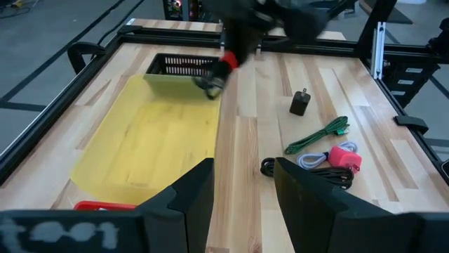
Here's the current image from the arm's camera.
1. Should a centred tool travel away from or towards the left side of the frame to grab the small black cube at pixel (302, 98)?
away from
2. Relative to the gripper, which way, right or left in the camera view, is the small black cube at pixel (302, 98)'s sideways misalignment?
right
